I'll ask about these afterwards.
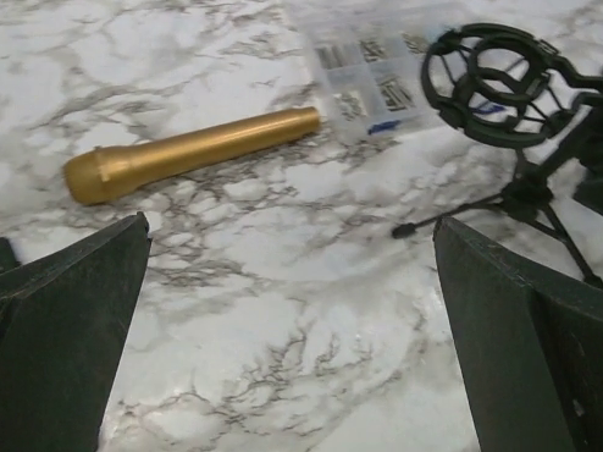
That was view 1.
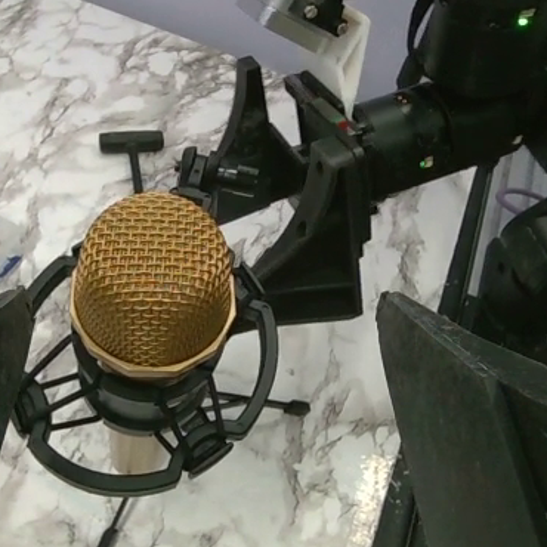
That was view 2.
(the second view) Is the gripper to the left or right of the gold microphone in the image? right
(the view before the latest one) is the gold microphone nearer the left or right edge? left
